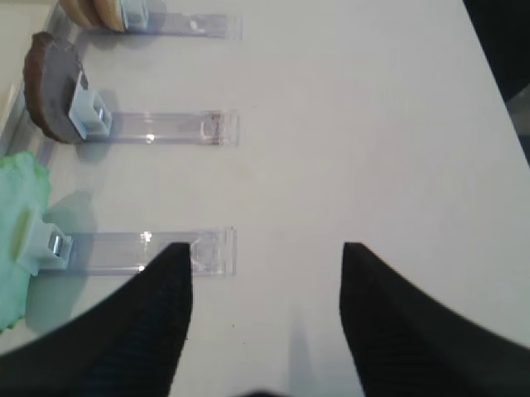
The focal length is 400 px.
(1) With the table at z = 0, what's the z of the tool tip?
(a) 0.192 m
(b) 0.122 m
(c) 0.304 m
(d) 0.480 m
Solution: a
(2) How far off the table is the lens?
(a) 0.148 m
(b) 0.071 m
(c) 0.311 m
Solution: c
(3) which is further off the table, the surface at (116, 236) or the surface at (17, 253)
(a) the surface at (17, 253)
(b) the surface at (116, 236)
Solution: a
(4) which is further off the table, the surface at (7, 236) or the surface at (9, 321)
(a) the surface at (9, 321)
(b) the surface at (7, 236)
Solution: b
